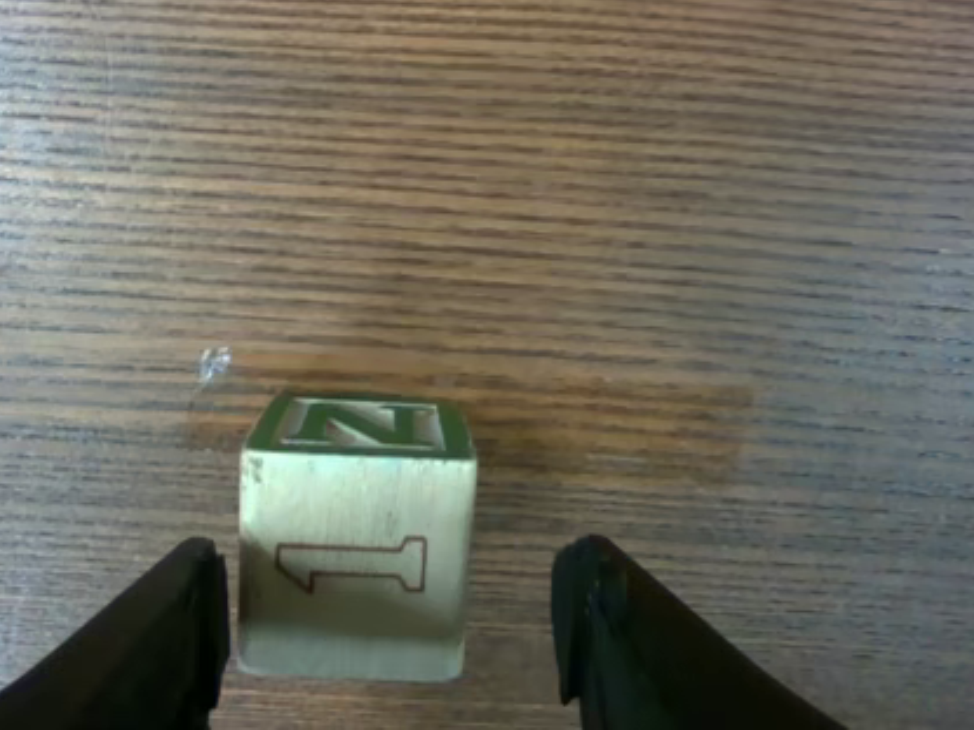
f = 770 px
Please report the distance between the fingertips and the cube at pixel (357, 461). (Unit: inches) 0.7 in
